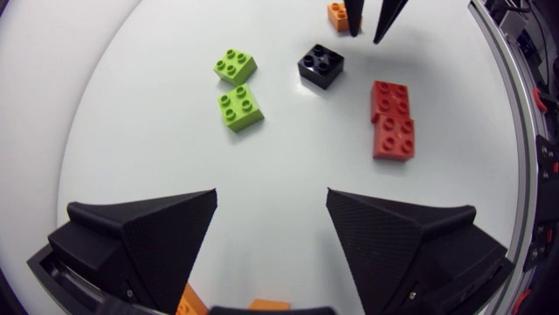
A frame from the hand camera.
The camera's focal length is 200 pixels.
Would you mind estimating how wide the lime brick at (236, 66) is? (Unit: cm) Round it. Leave out the unit.

3

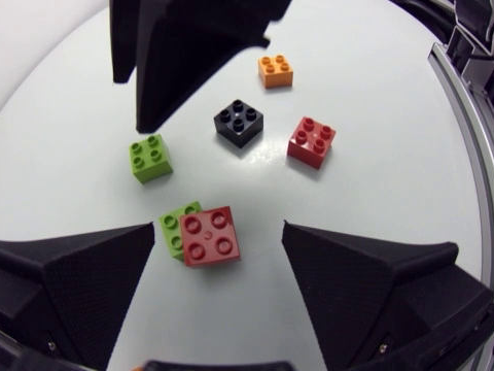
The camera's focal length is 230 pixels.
Would you mind estimating how wide the red square duplo brick at (210, 246) is? (Unit: cm) Round it. Leave out the unit.

3

